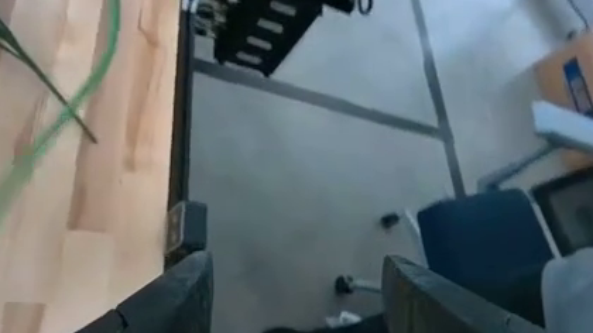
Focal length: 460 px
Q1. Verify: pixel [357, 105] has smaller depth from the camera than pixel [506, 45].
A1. Yes.

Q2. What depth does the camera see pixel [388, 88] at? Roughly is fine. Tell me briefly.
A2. About 2.2 m from the camera.

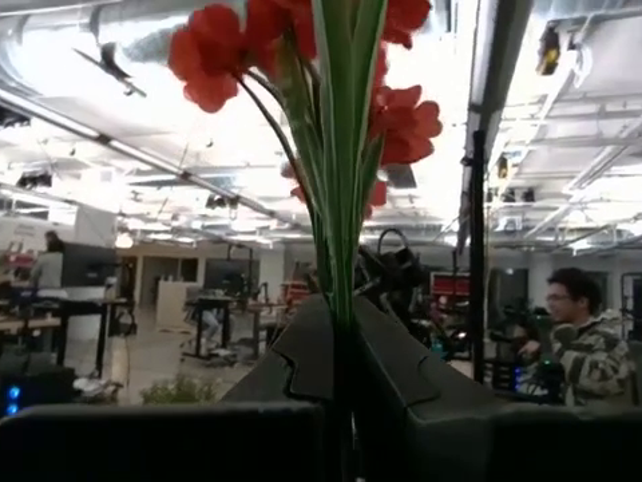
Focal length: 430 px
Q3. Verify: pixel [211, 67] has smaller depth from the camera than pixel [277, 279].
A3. Yes.

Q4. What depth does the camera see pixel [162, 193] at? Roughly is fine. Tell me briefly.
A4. About 5.2 m from the camera.

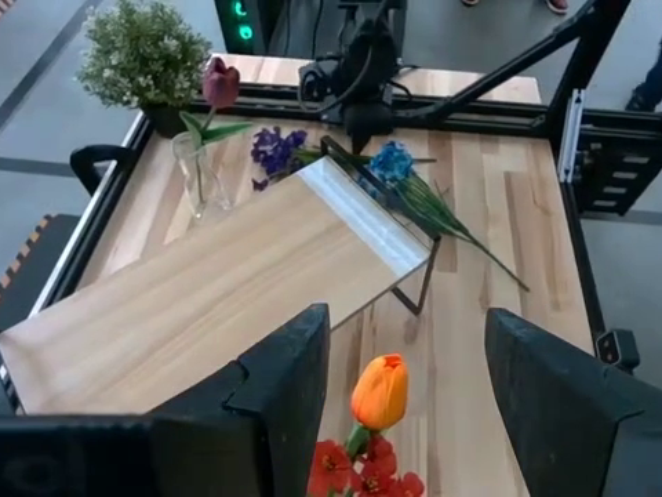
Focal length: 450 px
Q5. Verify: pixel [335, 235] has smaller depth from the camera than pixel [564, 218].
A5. Yes.

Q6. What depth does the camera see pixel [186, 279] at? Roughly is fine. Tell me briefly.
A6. About 0.5 m from the camera.

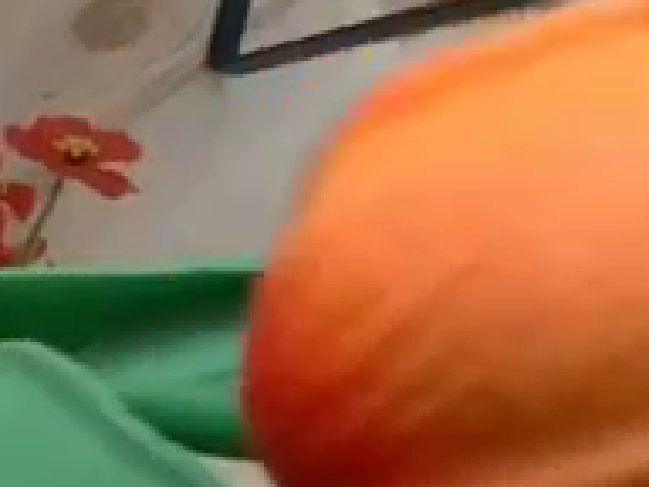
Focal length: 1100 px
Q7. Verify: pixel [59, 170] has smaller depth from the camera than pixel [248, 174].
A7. Yes.

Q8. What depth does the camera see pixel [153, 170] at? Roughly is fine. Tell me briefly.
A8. About 0.4 m from the camera.

